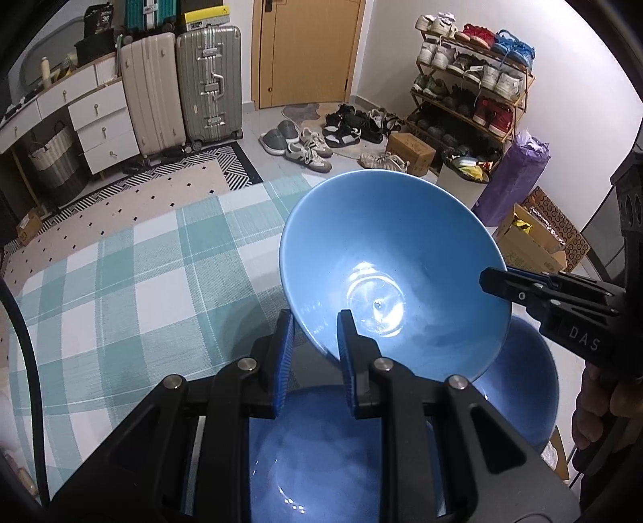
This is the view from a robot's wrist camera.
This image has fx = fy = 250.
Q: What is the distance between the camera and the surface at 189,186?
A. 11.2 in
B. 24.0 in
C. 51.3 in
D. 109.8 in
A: C
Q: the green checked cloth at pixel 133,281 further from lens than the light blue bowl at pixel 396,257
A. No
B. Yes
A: B
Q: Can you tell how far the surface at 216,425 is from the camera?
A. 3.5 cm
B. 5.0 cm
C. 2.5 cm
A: B
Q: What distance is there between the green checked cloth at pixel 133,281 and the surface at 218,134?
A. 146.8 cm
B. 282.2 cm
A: A
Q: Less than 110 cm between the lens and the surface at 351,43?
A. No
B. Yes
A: A
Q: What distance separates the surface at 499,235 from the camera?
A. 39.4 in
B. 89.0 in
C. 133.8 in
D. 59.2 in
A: A
